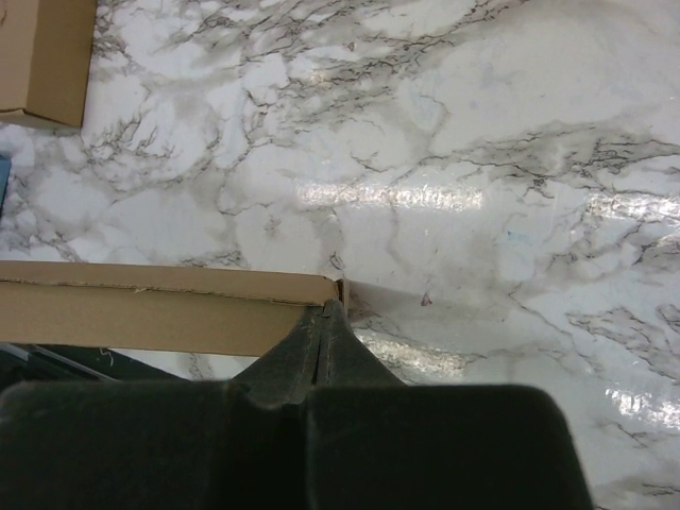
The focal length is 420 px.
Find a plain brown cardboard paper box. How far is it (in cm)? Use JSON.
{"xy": [60, 303], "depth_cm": 16.3}
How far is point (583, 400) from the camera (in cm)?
22.4
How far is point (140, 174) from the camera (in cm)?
39.0
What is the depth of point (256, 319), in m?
0.159
